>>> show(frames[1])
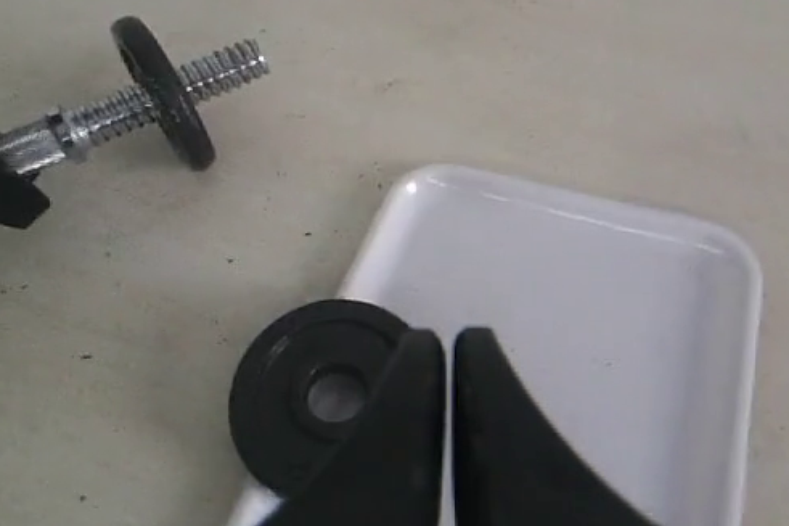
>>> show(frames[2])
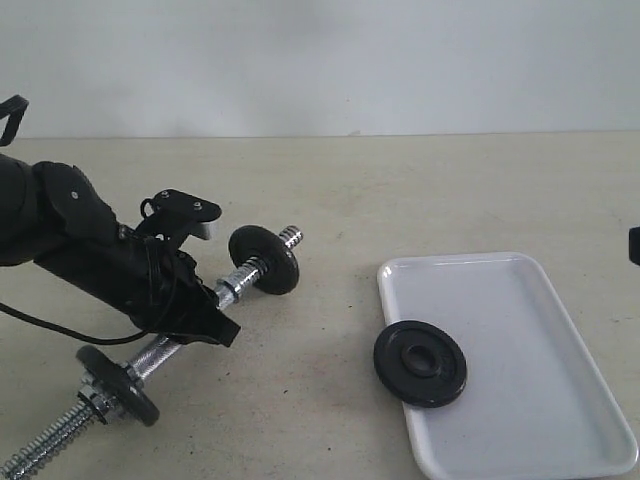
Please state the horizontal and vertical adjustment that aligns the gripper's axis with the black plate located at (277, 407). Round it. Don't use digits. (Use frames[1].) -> Three inches left, then six inches down
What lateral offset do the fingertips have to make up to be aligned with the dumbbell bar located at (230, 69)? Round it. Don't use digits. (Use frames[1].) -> Five inches left
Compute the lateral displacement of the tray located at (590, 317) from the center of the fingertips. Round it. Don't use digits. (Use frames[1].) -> Three inches right
